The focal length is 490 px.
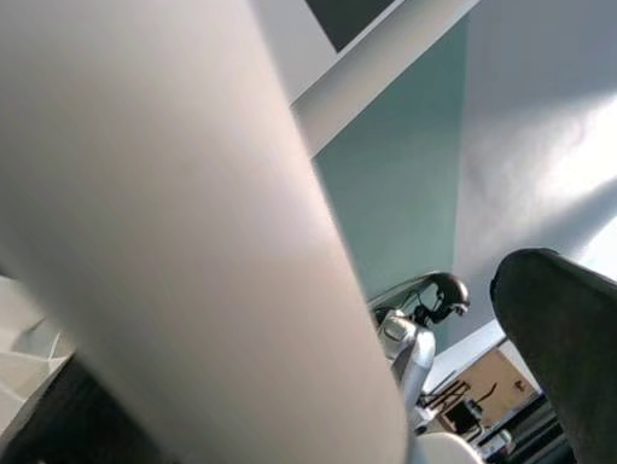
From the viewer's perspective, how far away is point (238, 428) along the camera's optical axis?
2.45 inches

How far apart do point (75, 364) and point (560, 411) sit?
0.07 meters

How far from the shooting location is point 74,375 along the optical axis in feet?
0.18

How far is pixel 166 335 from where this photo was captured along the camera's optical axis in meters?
0.06

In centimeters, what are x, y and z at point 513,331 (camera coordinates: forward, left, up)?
(9.1, -3.8, -1.9)

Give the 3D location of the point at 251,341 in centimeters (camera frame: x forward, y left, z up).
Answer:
(6.6, 0.8, -1.5)

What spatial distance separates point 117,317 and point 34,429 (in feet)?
0.05

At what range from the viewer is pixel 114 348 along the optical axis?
6.4 cm

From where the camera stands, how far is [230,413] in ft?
0.20

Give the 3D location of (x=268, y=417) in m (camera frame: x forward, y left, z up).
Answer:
(0.063, 0.005, -0.024)

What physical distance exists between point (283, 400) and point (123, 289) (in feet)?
0.08

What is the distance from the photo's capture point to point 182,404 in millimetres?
62

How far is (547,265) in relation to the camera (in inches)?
3.37

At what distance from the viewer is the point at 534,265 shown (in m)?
0.09

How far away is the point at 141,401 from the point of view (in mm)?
61

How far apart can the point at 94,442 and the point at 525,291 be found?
0.07m
